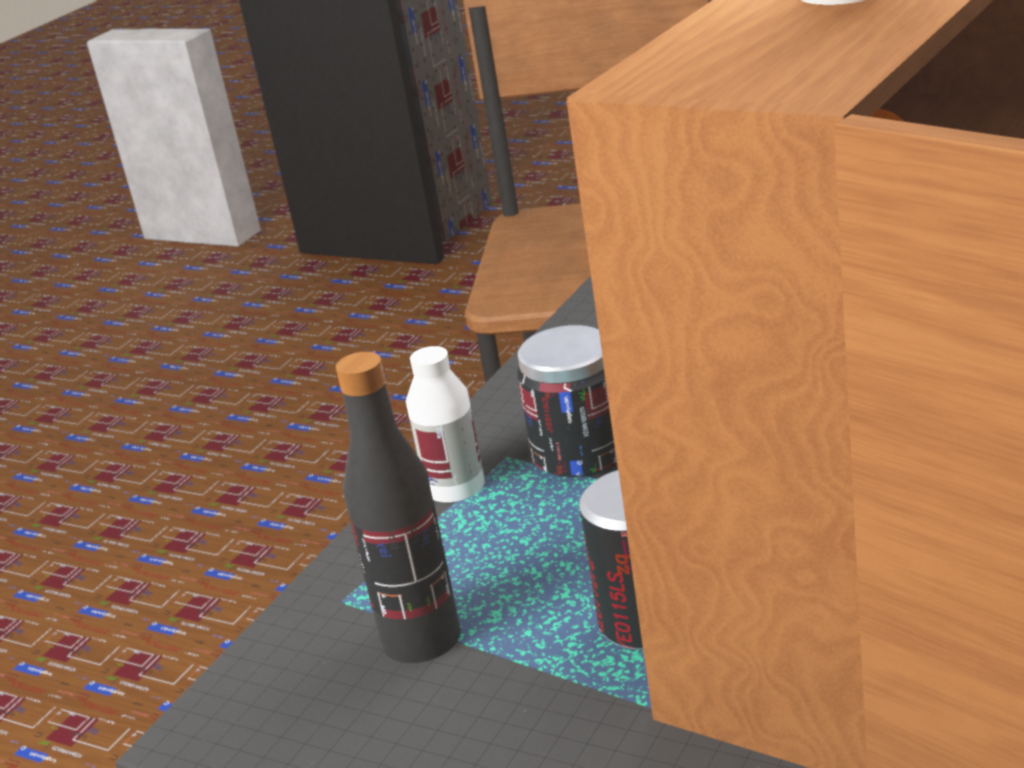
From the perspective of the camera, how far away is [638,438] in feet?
2.85

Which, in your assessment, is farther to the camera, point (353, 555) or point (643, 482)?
point (353, 555)

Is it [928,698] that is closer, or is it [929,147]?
[929,147]

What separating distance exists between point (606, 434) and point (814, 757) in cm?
38.7

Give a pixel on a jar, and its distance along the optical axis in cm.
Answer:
[566, 401], 121.4 cm

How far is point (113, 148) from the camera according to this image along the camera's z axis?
4780 mm

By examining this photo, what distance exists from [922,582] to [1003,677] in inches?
2.47

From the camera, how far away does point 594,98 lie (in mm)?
779

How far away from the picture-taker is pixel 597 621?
1072mm

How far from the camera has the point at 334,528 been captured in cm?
263.0

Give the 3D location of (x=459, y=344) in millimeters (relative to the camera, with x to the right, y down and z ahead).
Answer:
(-112, -84, 3185)

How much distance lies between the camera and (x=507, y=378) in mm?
1430

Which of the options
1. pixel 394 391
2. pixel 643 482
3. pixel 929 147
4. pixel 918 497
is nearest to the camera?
pixel 929 147

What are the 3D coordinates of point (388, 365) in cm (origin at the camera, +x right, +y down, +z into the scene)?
(-26.1, -3.9, 315.0)

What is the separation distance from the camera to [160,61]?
3677 millimetres

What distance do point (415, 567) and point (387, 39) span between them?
2458 mm

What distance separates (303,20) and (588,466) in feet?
7.86

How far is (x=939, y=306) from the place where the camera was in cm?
69.9
